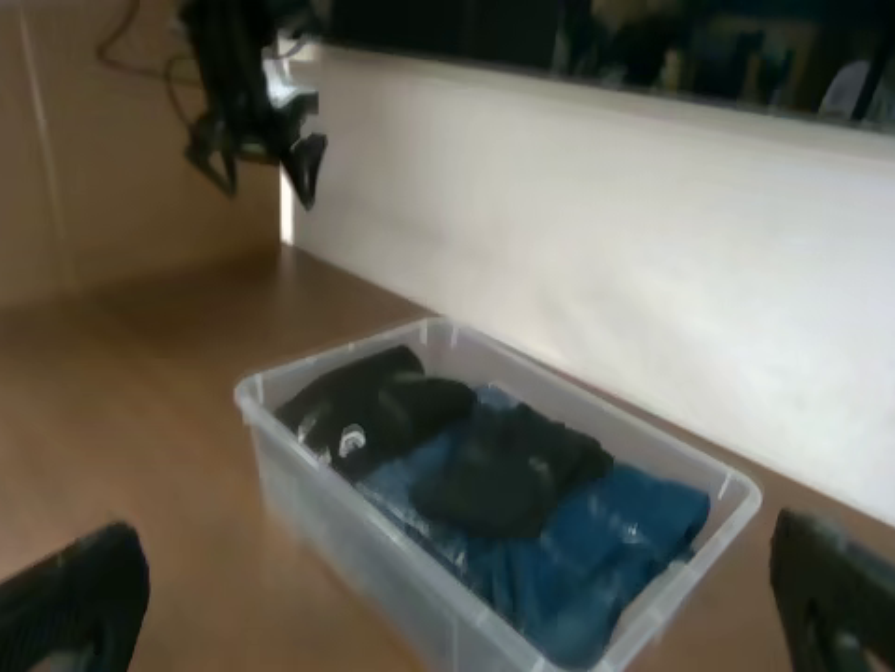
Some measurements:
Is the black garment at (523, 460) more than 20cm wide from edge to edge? No
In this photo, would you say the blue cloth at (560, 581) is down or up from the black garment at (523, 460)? down
